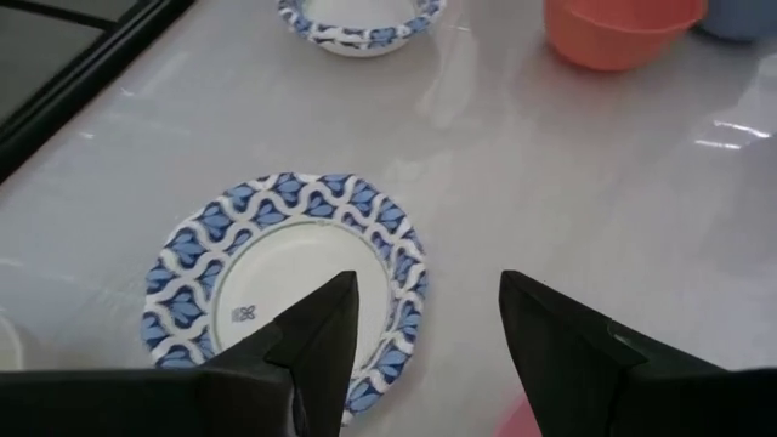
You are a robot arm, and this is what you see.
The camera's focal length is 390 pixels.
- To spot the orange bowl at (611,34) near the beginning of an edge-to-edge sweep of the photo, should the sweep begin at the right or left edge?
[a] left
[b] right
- b
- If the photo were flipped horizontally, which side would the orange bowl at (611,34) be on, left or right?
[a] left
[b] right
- a
